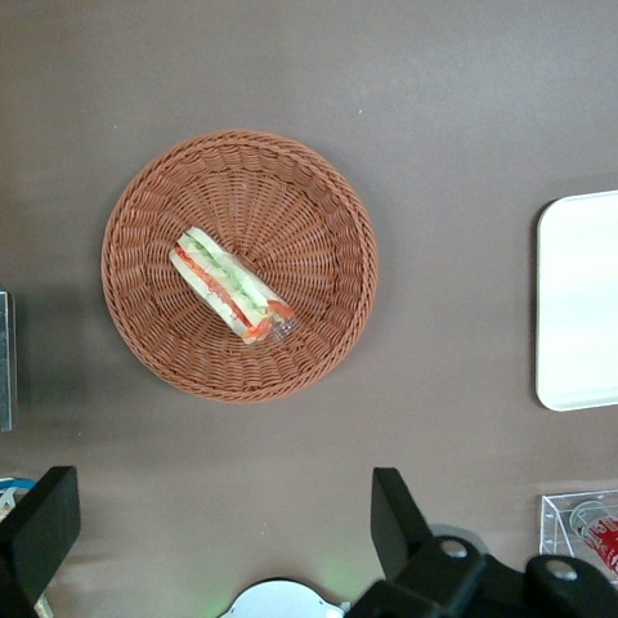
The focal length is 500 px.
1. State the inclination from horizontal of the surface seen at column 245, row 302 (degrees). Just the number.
35
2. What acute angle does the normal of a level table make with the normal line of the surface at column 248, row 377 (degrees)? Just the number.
54
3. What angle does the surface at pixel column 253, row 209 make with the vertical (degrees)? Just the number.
84
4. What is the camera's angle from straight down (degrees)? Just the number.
15
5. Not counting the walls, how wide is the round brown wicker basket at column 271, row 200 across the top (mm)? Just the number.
274
